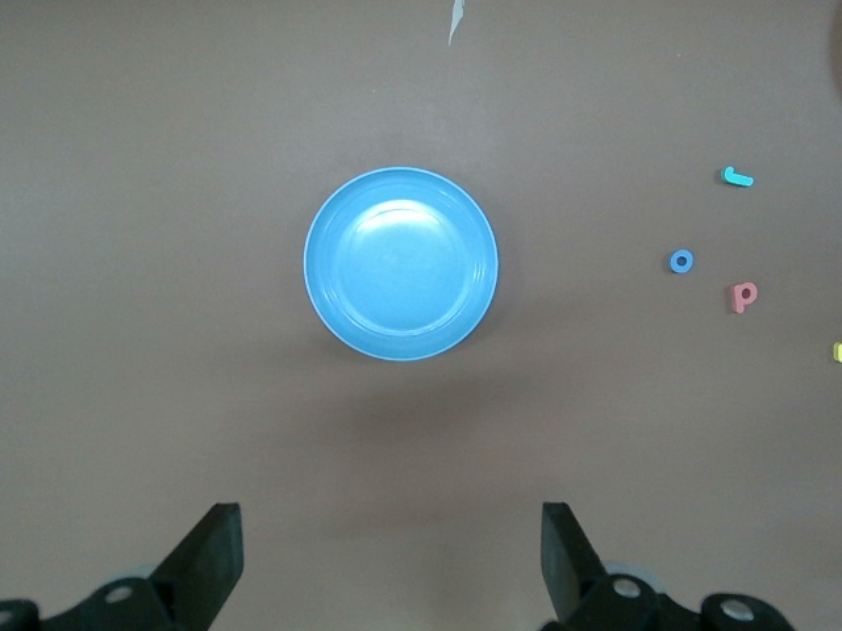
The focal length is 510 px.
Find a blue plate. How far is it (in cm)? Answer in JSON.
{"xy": [401, 249], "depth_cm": 53.4}
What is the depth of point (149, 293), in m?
0.540
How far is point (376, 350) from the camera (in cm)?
53.8
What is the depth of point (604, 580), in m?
0.107
